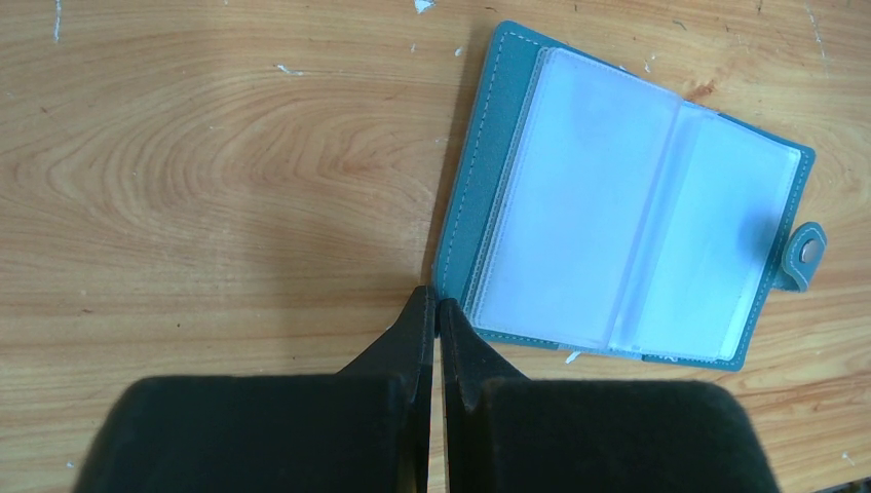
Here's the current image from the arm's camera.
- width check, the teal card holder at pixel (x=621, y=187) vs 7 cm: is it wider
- yes
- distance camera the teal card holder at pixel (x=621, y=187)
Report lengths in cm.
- 16.0 cm
